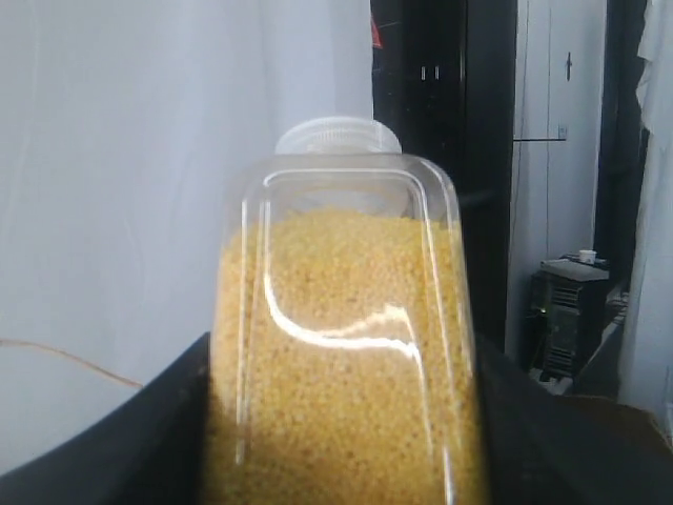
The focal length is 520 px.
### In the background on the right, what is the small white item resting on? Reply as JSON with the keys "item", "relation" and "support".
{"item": "small white item", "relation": "on", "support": "black box-shaped machine"}

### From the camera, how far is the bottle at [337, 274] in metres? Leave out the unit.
0.10

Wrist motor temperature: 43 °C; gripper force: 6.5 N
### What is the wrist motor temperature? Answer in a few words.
43 °C

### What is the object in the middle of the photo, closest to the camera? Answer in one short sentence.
It is a clear plastic bottle filled with small yellow grains.

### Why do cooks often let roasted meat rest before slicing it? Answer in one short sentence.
Resting helps the meat keep more of its juices when it is cut.

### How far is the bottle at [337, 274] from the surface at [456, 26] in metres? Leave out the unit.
2.29

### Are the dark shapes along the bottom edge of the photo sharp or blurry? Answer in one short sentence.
They are blurry and out of focus.

